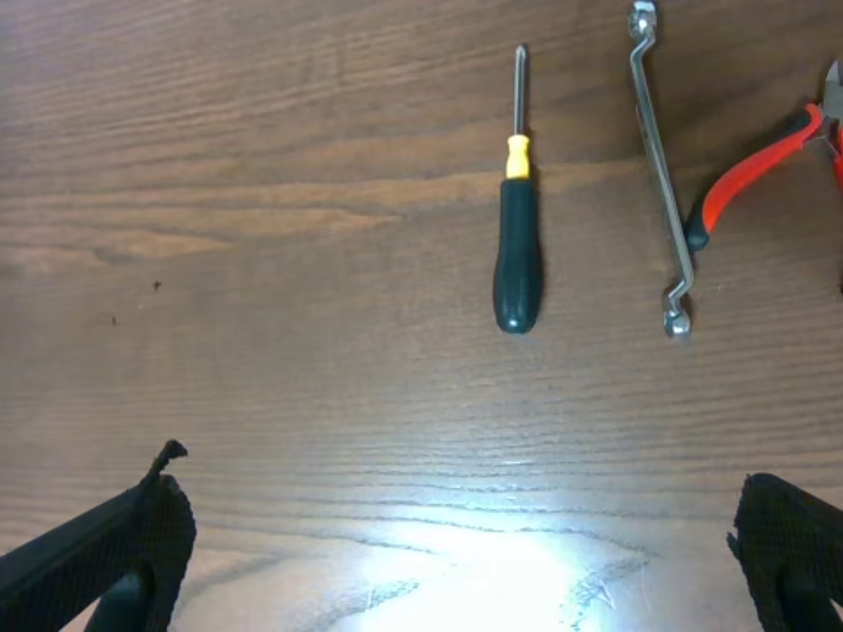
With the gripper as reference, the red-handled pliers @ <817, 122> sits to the right.
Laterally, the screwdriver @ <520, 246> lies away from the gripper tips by 2.9 centimeters right.
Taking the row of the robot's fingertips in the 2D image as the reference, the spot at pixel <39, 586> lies below it.
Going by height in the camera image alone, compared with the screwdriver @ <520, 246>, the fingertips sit lower.
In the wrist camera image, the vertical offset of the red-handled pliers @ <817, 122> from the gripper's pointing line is 4.4 centimeters up.
